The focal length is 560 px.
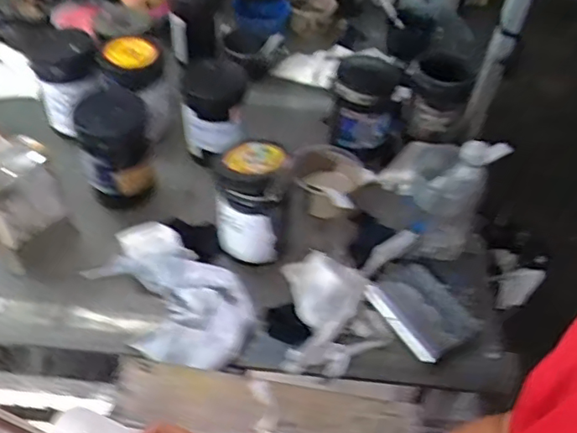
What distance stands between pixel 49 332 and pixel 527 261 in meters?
1.116

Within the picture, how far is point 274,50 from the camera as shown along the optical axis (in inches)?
45.07

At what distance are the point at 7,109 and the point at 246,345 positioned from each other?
0.679 metres

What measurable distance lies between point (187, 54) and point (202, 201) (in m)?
0.362

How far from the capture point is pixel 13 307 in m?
0.772

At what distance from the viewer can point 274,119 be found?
42.44 inches

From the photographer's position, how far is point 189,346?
746 mm

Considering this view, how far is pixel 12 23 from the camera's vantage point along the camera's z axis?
1.112m

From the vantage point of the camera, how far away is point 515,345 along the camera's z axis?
55.71 inches

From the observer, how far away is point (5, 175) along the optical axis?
0.721 meters

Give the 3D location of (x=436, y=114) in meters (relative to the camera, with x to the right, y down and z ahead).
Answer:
(0.250, -0.172, 0.941)

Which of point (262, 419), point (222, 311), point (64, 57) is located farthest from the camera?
point (64, 57)

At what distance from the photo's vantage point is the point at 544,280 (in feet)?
4.447

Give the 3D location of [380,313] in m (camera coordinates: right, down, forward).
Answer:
(0.127, 0.134, 0.769)

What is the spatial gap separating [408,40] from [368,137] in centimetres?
41.8

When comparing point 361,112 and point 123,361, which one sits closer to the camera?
point 123,361

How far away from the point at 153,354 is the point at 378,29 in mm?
831

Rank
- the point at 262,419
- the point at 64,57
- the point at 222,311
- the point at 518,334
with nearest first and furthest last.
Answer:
the point at 262,419, the point at 222,311, the point at 64,57, the point at 518,334

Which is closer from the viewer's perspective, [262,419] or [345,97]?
[262,419]

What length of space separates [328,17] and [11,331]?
0.921 m

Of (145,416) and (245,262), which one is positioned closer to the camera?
(145,416)

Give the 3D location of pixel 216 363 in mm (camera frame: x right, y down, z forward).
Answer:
(-95, 196, 740)

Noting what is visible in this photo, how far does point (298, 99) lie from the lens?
3.654 feet
